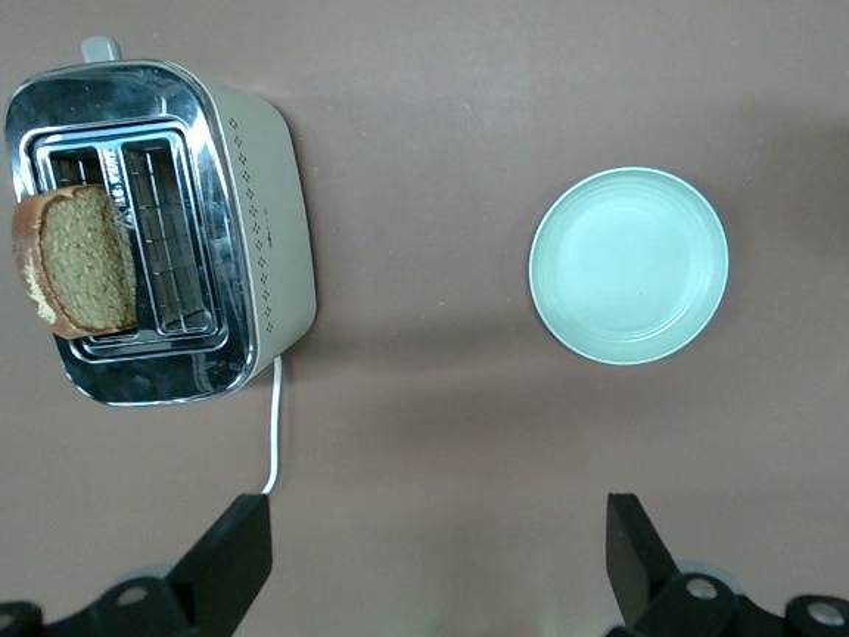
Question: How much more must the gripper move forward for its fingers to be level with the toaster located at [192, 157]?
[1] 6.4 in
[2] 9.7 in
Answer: [2]

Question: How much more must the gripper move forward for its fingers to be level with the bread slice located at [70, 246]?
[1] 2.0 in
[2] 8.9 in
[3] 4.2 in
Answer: [2]

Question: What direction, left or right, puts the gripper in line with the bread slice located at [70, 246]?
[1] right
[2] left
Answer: [2]

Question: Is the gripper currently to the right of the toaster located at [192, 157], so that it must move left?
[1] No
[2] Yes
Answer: [2]

